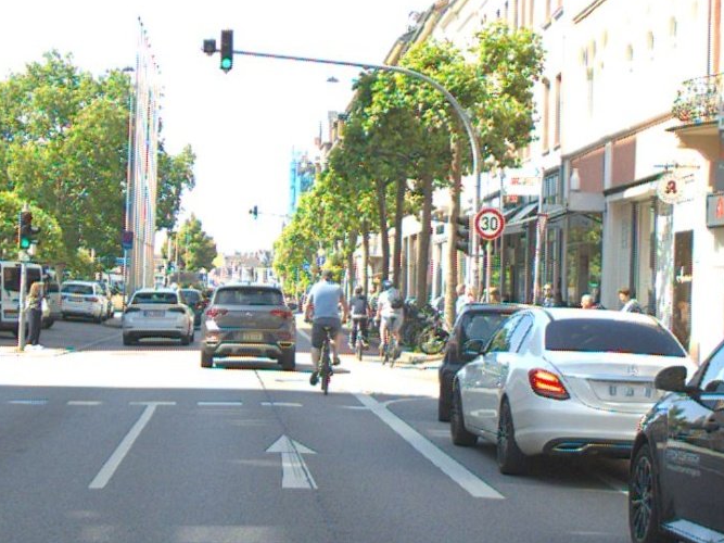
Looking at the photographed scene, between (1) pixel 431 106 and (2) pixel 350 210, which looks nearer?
(1) pixel 431 106

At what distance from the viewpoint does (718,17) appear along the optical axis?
3849cm

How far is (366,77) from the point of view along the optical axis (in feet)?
145

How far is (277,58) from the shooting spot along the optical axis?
124 ft

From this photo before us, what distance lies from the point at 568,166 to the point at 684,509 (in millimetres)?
44316

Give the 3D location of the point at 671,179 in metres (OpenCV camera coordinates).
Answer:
(6.81, -1.93, 39.07)

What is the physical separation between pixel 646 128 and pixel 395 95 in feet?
22.0

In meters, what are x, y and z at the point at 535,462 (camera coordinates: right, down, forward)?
(1.63, 1.71, 16.57)

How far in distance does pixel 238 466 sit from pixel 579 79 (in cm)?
4036

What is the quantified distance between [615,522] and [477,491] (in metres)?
1.78

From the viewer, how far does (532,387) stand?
14924 mm

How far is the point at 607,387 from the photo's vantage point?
14.5 meters

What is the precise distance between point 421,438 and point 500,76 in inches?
912

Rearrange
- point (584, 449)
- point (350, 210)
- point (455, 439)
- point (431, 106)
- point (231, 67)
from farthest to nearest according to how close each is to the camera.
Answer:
point (350, 210), point (431, 106), point (231, 67), point (455, 439), point (584, 449)

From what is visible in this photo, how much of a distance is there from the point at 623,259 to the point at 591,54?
24.4ft

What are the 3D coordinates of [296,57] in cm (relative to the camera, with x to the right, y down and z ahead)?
(-142, -442, 3789)

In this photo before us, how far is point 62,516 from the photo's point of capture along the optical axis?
455 inches

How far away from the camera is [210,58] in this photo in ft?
123

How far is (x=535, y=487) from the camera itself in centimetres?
1432

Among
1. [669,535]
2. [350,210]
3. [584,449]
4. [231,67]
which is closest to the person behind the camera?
[669,535]

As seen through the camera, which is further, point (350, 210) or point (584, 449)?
point (350, 210)

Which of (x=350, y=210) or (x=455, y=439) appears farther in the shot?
(x=350, y=210)

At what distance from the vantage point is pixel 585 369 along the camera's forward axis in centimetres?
1470
